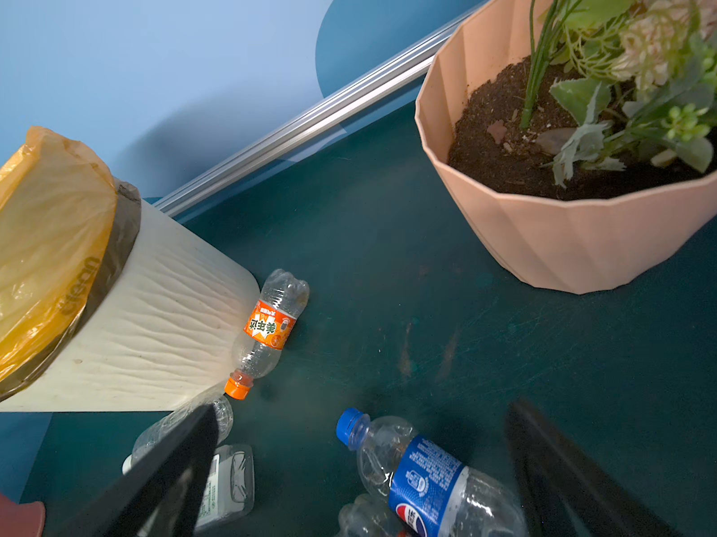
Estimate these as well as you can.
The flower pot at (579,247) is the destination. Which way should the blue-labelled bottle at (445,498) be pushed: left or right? right
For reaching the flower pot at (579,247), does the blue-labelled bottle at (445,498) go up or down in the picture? up
